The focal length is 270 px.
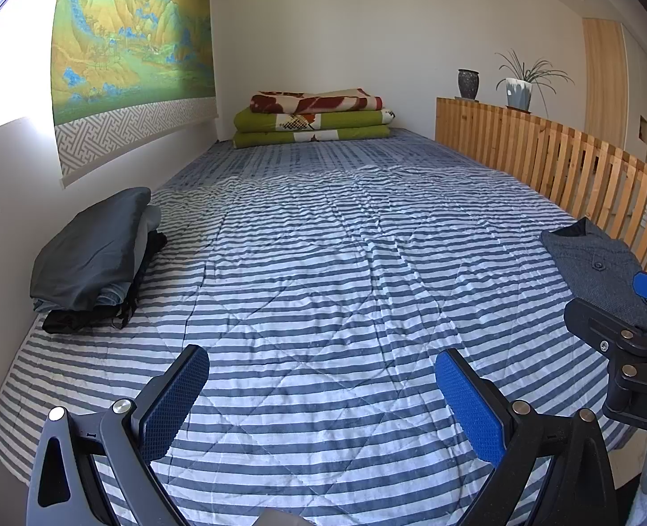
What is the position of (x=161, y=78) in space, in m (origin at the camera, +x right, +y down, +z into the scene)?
(-0.707, -0.817, 0.849)

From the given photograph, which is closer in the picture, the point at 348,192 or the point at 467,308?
the point at 467,308

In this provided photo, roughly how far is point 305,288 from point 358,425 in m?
0.242

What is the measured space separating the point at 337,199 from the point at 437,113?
53.89 inches

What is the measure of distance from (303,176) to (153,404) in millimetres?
937

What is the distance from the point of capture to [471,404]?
0.078 m

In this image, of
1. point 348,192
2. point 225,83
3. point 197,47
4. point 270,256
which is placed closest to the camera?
point 270,256

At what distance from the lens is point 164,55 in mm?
803

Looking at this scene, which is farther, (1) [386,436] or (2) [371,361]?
(2) [371,361]

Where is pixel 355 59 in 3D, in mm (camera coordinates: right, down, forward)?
(241, -1512, 1628)

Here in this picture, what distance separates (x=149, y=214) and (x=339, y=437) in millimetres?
582

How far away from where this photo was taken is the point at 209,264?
0.517m

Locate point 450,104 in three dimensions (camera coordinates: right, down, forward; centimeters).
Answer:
(78.6, -97.7, 136.0)

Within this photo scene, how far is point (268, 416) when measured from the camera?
10.55 inches

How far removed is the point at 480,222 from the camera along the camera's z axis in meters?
0.614

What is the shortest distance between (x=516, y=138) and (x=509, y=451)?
129.6 cm

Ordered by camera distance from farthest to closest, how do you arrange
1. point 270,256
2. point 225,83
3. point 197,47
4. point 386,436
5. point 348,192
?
point 225,83 > point 197,47 > point 348,192 > point 270,256 > point 386,436

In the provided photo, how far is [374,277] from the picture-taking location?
466 millimetres

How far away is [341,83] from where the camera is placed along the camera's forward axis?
1.752m

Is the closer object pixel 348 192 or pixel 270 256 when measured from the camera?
pixel 270 256

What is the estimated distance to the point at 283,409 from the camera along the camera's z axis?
0.276 meters

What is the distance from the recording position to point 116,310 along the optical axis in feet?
1.234

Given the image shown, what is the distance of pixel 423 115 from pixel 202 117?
1.636 meters
